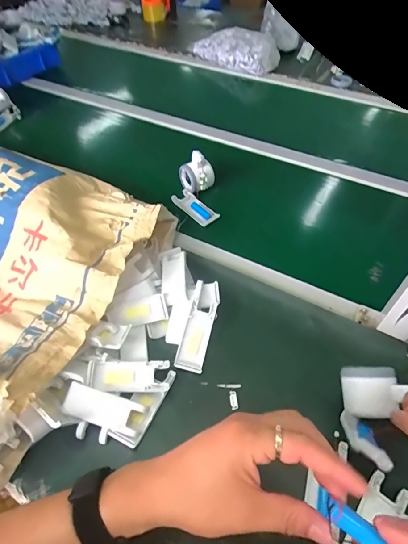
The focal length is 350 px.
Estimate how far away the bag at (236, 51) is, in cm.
110.5
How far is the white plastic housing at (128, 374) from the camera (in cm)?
45.8
